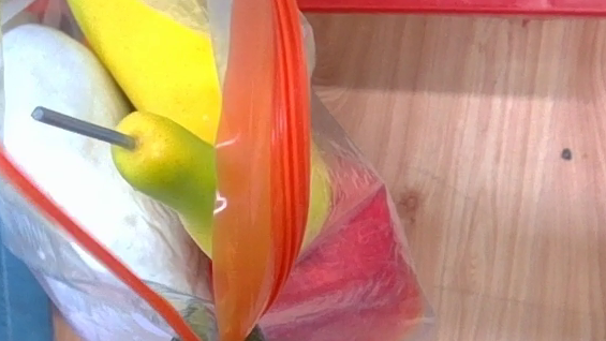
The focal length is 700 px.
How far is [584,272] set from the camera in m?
0.348

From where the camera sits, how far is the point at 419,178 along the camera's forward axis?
1.183ft

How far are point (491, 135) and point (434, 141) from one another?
0.027 meters

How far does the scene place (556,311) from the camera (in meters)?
0.351

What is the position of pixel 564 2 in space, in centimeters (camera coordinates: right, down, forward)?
(9.4, -6.0, 27.1)

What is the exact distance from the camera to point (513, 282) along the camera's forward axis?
1.160ft

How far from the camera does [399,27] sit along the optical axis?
0.360 m

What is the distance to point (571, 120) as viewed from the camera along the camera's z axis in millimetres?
347

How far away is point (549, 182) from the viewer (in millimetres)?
350

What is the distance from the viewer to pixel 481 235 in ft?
1.168

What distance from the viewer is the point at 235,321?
111mm

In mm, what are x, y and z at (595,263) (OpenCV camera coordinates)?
(139, 45, 347)

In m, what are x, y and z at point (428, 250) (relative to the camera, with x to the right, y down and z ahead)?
(0.063, 0.041, 0.361)
